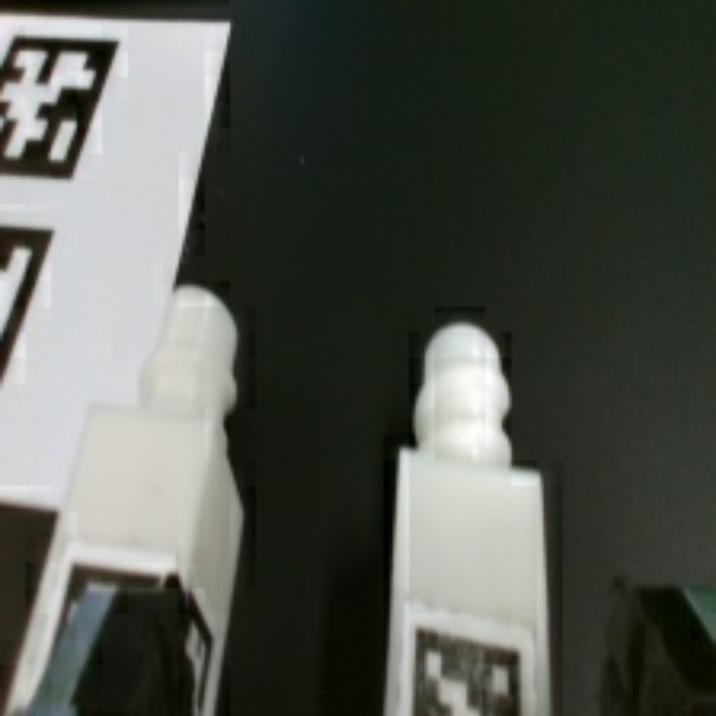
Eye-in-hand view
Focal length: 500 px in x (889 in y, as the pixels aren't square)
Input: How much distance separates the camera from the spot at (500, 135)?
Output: 18.9 cm
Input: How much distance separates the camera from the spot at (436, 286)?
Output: 16.6 cm
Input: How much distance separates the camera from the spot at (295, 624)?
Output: 13.0 cm
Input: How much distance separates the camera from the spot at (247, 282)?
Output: 16.8 cm
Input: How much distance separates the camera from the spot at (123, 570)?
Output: 10.5 cm
